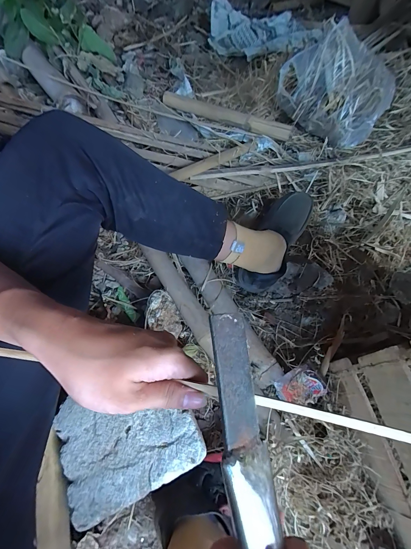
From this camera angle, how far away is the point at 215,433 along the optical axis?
46.8 cm

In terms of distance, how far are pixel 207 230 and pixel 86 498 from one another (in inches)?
17.12

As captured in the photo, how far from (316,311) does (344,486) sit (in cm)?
31.3

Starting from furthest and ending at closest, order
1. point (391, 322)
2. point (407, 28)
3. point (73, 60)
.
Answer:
point (407, 28)
point (73, 60)
point (391, 322)

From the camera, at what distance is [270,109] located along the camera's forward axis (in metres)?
0.83

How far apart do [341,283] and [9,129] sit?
3.073 ft

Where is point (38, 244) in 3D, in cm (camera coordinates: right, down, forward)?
(-18.8, -3.3, 29.1)

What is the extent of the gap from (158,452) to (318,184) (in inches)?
28.01

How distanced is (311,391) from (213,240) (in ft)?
1.10

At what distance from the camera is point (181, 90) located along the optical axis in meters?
0.90

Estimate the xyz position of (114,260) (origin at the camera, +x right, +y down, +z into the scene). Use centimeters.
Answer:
(-21.6, -3.4, 61.3)

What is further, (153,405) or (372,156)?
(372,156)

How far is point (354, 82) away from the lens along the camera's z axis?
2.222ft

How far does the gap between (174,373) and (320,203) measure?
2.281 ft

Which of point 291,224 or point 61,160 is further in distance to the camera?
point 291,224

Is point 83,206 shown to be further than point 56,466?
No

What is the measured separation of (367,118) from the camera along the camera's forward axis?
0.68m

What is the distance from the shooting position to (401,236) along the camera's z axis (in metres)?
0.66

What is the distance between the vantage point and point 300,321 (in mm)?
592

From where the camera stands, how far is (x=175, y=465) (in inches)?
14.66

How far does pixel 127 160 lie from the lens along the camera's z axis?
14.79 inches

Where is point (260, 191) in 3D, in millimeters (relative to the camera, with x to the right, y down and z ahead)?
(153, -229, 712)

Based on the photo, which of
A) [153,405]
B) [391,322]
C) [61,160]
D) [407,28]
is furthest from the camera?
[407,28]
